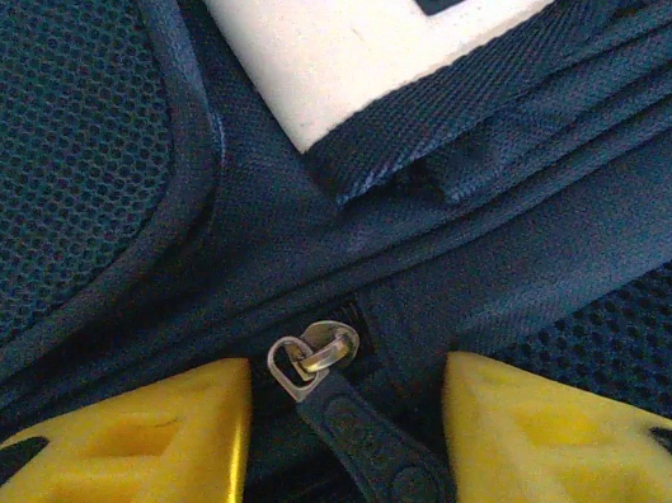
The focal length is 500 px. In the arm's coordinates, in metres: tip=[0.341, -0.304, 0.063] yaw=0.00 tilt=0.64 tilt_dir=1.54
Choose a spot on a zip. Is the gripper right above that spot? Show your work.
Zip: at (393, 470)
Going straight down, the gripper lands at: (346, 379)
Error right in the image ≈ 0.007 m
Error up in the image ≈ -0.012 m
Image right, in the arm's axes = (cos(yaw), sin(yaw)) = (cos(0.00), sin(0.00)) = (1.000, 0.000)
Image up, in the arm's axes = (-sin(yaw), cos(yaw)) = (0.000, 1.000)
Move = error right × image right + error up × image up = 0.007 × (1.000, 0.000) + (-0.012) × (0.000, 1.000) = (0.007, -0.012) m
Target = tip + move = (0.341, -0.304) + (0.007, -0.012) = (0.348, -0.316) m
Distance to move = √(0.007² + (-0.012)²) = 0.014 m
Lined up (within 0.02 m)? 0.014 < 0.02, so yes
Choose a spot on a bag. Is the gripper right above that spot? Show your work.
Bag: at (134, 230)
Going straight down, the gripper lands at: (346, 379)
Error right in the image ≈ -0.036 m
Error up in the image ≈ 0.027 m
Image right, in the arm's axes = (cos(yaw), sin(yaw)) = (cos(0.00), sin(0.00)) = (1.000, 0.000)
Image up, in the arm's axes = (-sin(yaw), cos(yaw)) = (0.000, 1.000)
Move = error right × image right + error up × image up = -0.036 × (1.000, 0.000) + 0.027 × (0.000, 1.000) = (-0.036, 0.027) m
Target = tip + move = (0.341, -0.304) + (-0.036, 0.027) = (0.305, -0.277) m
Distance to move = √((-0.036)² + 0.027²) = 0.045 m
Lined up (within 0.02 m)? 0.045 ≥ 0.02, so no
